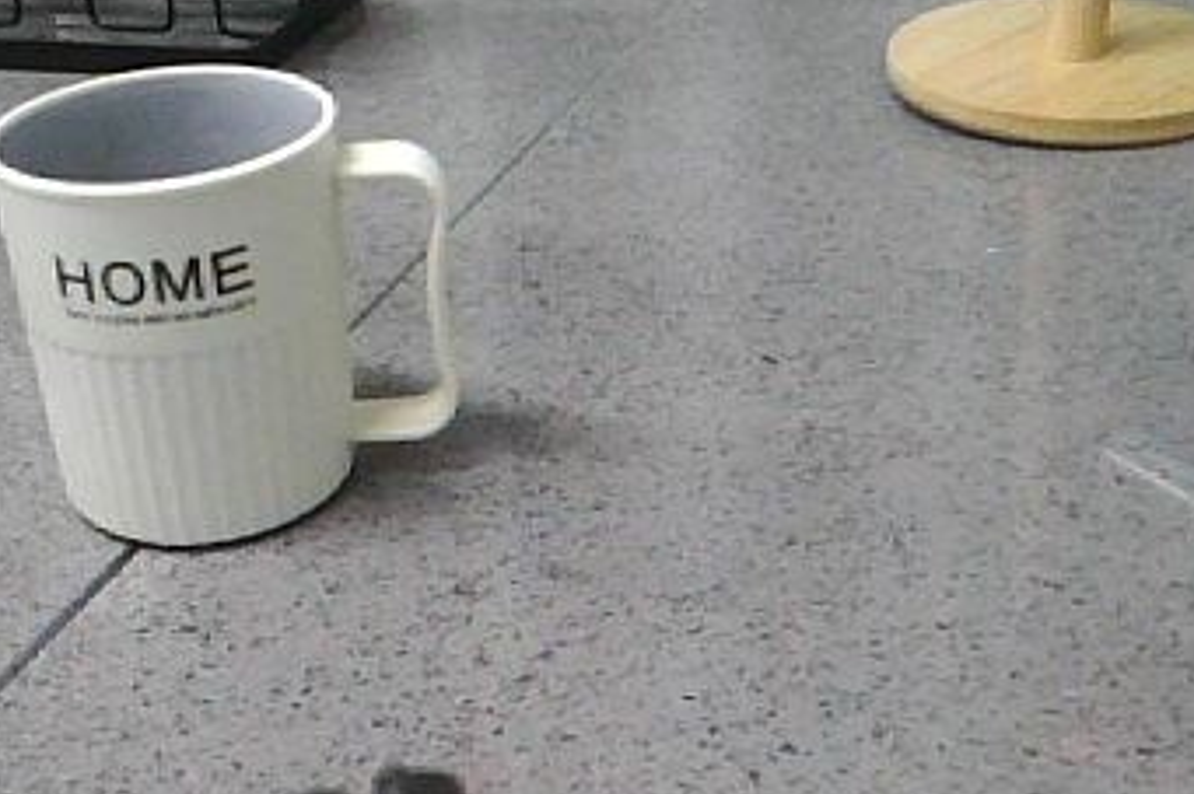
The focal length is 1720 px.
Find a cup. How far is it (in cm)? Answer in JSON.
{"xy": [173, 225], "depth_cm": 37.2}
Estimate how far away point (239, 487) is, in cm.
41.2
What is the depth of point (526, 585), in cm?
39.6
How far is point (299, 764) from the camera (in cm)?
35.0
